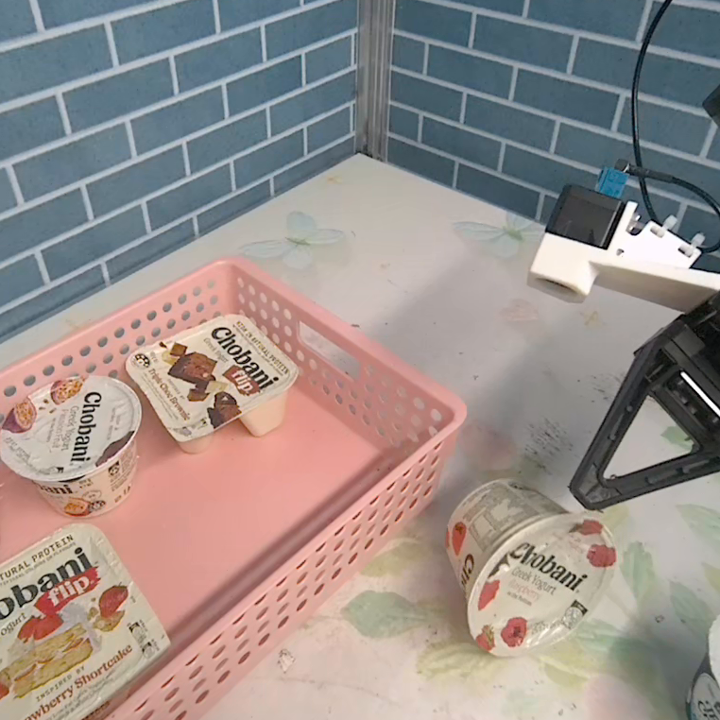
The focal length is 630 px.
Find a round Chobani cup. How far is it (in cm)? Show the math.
Position in the image: (534, 557)
Endpoints: (513, 481), (556, 641)
Span in pixels = √((556 - 513)² + (641 - 481)²) = 166 px
Real span ≈ 9.6 cm
Depth = focal length · real span / span in pixels = 630 · 9.6 / 166 = 36.4 cm
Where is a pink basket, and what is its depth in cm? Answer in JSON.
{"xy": [244, 529], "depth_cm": 44.0}
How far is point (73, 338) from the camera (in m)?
0.460
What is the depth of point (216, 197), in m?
0.746
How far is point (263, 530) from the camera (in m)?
0.438
